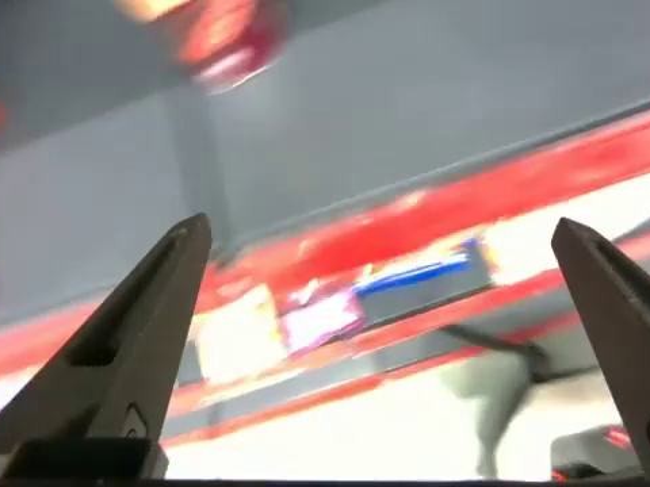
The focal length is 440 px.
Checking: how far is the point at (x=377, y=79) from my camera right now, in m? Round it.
approx. 0.27 m
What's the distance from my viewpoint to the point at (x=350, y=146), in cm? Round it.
approx. 26 cm
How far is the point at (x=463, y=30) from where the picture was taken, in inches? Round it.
approx. 11 in
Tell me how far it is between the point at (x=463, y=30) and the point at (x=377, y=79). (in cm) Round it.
approx. 6 cm
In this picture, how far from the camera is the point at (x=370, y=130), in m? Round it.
approx. 0.26 m
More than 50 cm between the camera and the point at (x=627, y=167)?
nope
